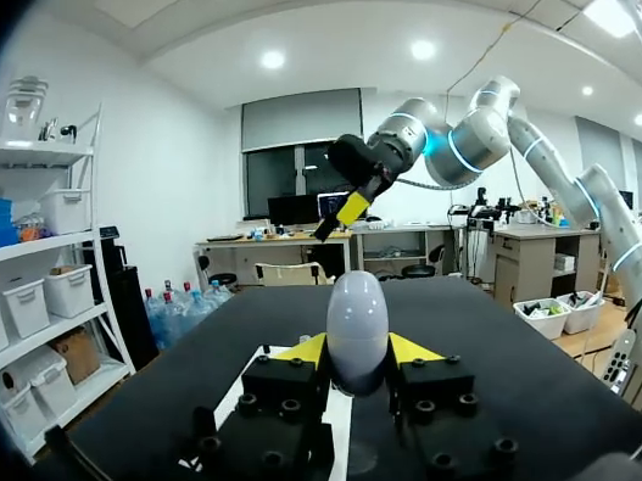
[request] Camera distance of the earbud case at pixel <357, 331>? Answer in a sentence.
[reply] The estimated depth of the earbud case at pixel <357, 331> from the camera is 0.091 m.
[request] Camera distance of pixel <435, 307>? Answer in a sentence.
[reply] The estimated depth of pixel <435, 307> from the camera is 0.502 m.
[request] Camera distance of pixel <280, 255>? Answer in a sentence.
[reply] The estimated depth of pixel <280, 255> from the camera is 2.928 m.
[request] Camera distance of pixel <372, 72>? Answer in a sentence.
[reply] The estimated depth of pixel <372, 72> from the camera is 2.372 m.
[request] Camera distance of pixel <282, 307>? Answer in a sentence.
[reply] The estimated depth of pixel <282, 307> from the camera is 0.594 m.
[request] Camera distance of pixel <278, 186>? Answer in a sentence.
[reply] The estimated depth of pixel <278, 186> from the camera is 3.257 m.
